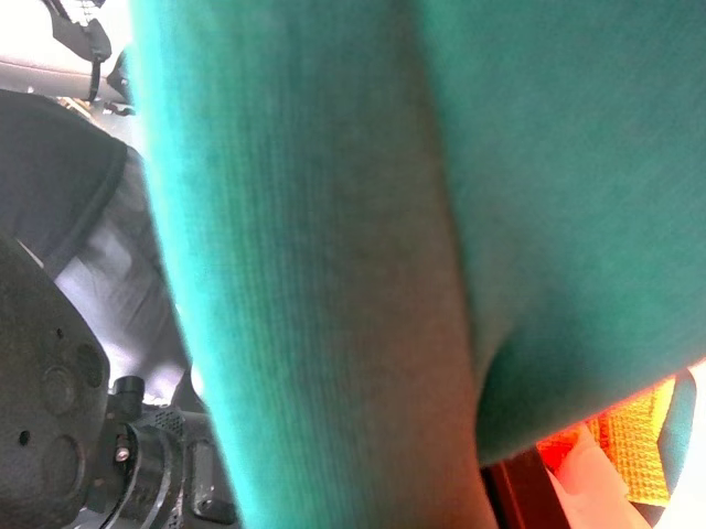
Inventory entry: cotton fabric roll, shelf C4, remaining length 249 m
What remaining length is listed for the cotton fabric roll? 249 m
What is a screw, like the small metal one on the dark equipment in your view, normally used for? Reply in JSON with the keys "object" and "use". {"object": "screw", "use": "fastening parts together"}
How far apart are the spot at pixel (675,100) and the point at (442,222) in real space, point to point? 3.3 cm.
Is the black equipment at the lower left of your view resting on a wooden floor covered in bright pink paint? No, there is no pink-painted wooden floor visible around the black equipment.
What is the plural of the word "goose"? Geese
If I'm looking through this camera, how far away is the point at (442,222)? 5.9 cm.
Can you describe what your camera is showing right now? A large piece of teal fabric, blurry and very close, fills most of my view. Dark mechanical equipment is at the lower left with dark grey and black material above it, and bright orange and yellow textured material shows at the lower right.
